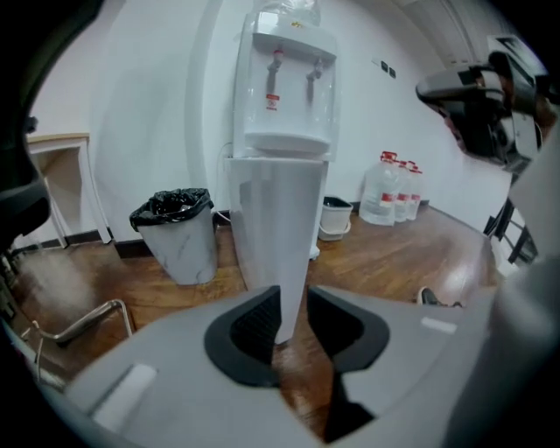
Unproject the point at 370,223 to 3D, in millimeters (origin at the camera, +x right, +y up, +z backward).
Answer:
(629, -1, -849)

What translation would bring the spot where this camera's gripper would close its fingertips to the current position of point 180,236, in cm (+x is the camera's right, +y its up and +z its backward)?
(-27.3, 1.9, -17.9)

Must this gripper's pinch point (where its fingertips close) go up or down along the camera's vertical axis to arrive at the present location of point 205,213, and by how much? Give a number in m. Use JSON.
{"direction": "up", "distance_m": 0.081}

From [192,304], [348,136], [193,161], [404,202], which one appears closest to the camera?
[192,304]

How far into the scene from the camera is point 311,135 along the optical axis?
12.86 inches

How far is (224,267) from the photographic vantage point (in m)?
0.479

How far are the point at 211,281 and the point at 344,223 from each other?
2.065 feet

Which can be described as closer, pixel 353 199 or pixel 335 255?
pixel 335 255

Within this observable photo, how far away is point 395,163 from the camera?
737mm

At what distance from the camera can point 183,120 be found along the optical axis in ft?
1.038

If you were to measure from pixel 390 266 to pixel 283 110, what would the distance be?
71.9 centimetres

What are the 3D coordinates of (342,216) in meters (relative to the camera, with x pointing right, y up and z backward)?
(0.280, 0.032, -0.591)

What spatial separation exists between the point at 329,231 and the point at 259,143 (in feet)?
1.645

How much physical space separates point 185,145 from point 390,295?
90.4 centimetres

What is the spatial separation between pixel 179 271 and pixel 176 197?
0.861 feet

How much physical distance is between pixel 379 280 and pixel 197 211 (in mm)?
659

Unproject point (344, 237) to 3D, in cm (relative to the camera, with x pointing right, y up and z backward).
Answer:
(33.9, -7.9, -69.1)

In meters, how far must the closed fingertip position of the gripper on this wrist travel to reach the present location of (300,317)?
0.319

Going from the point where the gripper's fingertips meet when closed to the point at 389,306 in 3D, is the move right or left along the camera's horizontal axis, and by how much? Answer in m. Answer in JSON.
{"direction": "right", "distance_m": 0.055}

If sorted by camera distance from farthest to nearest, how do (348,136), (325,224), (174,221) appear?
(348,136)
(325,224)
(174,221)

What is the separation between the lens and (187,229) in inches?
11.51

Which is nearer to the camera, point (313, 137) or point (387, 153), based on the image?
point (313, 137)

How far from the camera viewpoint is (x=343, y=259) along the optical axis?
53.6 cm

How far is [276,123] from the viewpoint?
11.48 inches

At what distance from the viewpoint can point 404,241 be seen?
25.31 inches

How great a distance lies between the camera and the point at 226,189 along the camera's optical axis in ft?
2.220
